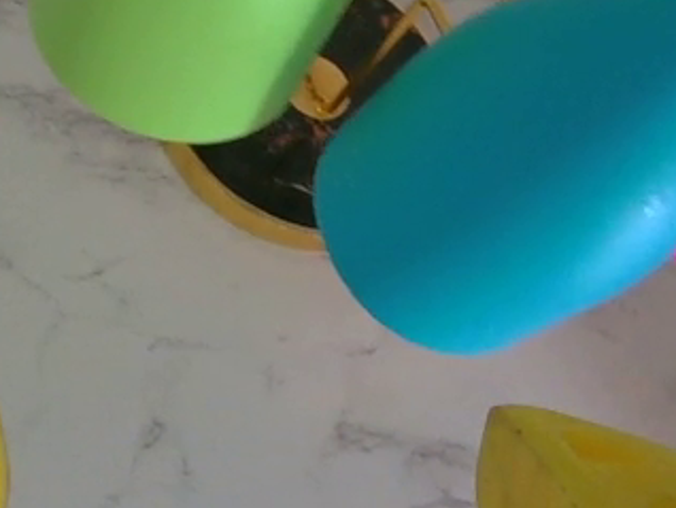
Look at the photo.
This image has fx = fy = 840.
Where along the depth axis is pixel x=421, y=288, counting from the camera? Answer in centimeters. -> 21.6
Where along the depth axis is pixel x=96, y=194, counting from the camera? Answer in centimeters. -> 36.0
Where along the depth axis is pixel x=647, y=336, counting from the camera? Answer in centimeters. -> 46.8
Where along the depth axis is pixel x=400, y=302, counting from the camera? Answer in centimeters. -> 22.5
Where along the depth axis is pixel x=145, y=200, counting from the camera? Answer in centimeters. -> 36.9
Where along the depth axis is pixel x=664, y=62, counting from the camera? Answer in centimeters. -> 16.4
